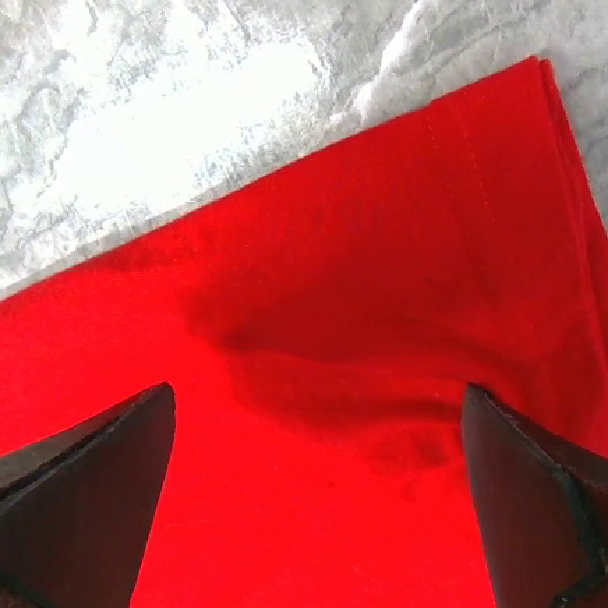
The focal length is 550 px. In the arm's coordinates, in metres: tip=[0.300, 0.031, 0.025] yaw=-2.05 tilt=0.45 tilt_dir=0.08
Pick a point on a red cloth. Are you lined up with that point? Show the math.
Red cloth: pixel (318, 313)
Spot straight below the gripper: (324, 380)
Gap right in the image ≈ -0.002 m
Gap up in the image ≈ 0.021 m
Image right, in the arm's axes = (cos(yaw), sin(yaw)) = (cos(-2.05), sin(-2.05)) = (-0.461, -0.887)
Image up, in the arm's axes = (-sin(yaw), cos(yaw)) = (0.887, -0.461)
Move = gap right × image right + gap up × image up = -0.002 × (-0.461, -0.887) + 0.021 × (0.887, -0.461) = (0.020, -0.008) m
New position = tip + move = (0.300, 0.031) + (0.020, -0.008) = (0.320, 0.023) m
Length of the move = √(0.020² + (-0.008)²) = 0.022 m
Lined up (within 0.02 m)? 0.022 ≥ 0.02, so no
